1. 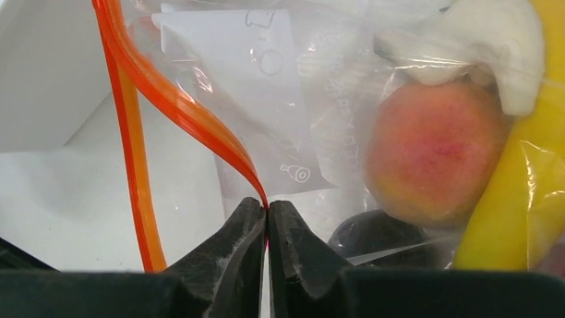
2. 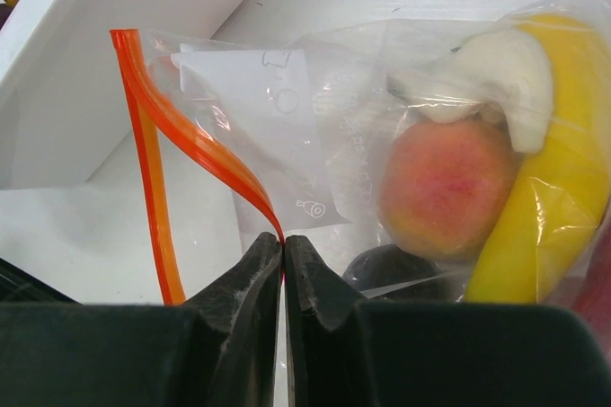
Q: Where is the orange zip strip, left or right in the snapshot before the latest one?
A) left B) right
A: A
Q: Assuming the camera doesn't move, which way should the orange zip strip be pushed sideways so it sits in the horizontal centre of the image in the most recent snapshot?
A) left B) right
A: B
